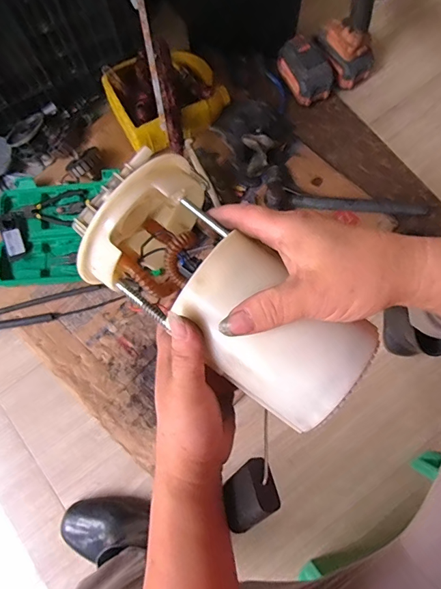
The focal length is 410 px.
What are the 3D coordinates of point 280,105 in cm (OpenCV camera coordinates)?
(13.7, -42.7, 93.3)

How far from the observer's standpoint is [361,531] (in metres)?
0.73

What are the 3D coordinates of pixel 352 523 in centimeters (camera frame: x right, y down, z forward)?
(23.4, 40.5, 73.0)

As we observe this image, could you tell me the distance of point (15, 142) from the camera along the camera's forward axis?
875 millimetres

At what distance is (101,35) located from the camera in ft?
2.70

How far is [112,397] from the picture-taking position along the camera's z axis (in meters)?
0.79

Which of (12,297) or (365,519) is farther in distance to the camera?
(12,297)

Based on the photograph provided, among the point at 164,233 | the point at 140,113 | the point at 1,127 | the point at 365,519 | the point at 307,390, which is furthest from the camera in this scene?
the point at 1,127

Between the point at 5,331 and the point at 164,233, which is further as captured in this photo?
the point at 5,331

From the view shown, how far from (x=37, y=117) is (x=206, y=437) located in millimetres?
875

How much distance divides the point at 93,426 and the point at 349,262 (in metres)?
0.68

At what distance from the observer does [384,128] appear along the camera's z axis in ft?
2.99

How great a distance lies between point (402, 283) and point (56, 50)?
840 millimetres

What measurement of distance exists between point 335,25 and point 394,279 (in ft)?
2.76

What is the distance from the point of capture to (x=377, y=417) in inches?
30.91

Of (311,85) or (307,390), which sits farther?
(311,85)

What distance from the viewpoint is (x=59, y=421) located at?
790mm

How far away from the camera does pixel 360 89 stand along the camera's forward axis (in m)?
0.93

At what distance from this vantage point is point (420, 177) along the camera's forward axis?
0.89 metres

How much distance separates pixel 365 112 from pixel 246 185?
0.32m

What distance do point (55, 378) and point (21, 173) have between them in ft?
1.50

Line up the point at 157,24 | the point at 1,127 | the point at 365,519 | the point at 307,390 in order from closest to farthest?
1. the point at 307,390
2. the point at 365,519
3. the point at 1,127
4. the point at 157,24

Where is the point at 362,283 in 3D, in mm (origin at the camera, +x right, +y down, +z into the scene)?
(82, -6, 238)
